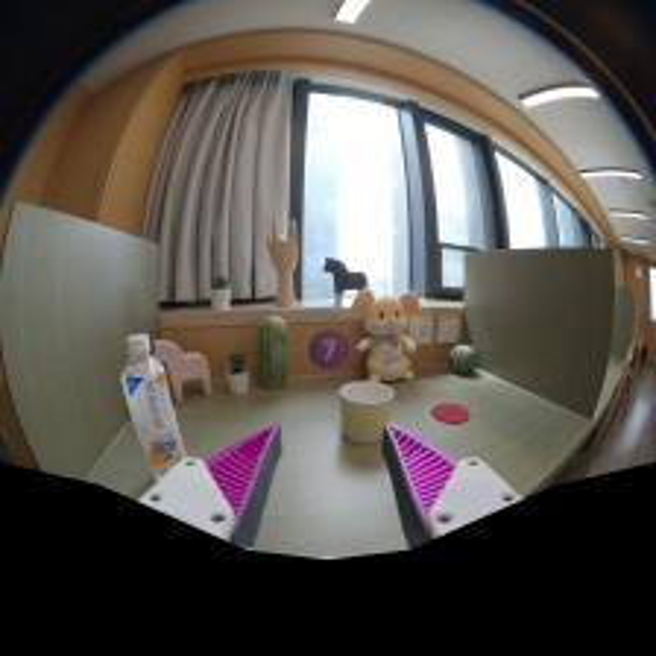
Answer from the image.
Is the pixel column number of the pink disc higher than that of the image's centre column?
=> yes
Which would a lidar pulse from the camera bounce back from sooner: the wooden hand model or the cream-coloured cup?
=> the cream-coloured cup
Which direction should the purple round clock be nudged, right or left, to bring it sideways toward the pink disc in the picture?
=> right
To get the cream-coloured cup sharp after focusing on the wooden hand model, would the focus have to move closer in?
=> yes
